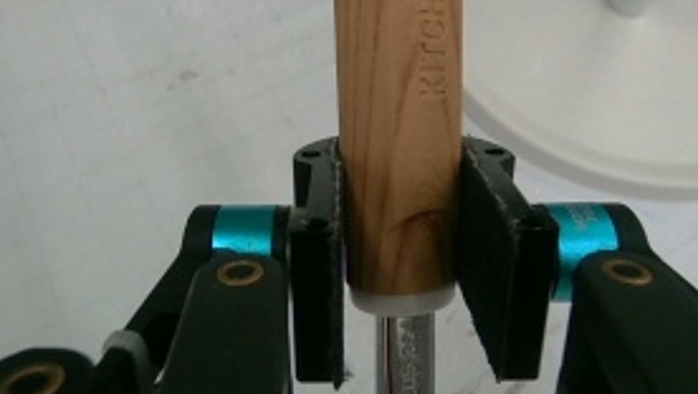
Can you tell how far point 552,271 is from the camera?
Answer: 7.6 cm.
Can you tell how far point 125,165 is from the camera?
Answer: 24.0 cm.
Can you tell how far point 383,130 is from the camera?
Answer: 9.2 cm.
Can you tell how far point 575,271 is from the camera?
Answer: 7.3 cm.
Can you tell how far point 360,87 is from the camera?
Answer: 9.2 cm.
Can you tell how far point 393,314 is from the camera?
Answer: 9.7 cm.
